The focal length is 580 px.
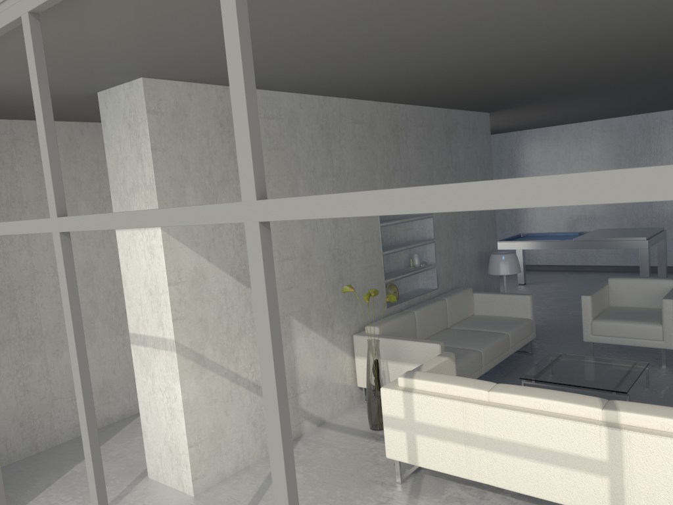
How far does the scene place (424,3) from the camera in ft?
7.87

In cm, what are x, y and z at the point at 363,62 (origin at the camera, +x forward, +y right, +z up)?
(342, 16, 112)

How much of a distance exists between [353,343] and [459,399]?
5.66 feet

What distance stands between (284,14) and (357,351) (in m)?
2.98

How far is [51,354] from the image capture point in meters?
4.51

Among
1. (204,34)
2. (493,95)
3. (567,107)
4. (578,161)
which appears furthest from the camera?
(578,161)

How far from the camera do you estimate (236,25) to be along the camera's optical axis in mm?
1290

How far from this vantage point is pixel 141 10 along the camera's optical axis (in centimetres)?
216

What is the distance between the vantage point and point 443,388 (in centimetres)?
325

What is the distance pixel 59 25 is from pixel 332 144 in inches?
101

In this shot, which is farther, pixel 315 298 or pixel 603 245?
pixel 603 245

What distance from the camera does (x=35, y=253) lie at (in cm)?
442

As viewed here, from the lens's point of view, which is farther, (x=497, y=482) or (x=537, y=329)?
(x=537, y=329)

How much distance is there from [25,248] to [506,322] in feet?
13.6

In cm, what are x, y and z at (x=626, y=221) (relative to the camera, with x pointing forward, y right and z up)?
(940, 467, 49)

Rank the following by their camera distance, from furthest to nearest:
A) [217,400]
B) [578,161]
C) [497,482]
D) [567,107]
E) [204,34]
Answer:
[578,161] > [567,107] > [217,400] > [497,482] > [204,34]

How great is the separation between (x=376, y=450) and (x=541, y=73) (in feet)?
9.88

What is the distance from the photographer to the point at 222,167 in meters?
3.73

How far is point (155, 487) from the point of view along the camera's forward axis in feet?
12.2

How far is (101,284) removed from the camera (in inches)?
190

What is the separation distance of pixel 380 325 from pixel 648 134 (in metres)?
6.67

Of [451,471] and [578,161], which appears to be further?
[578,161]

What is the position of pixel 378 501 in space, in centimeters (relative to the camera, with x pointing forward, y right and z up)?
(331, 24, -141)
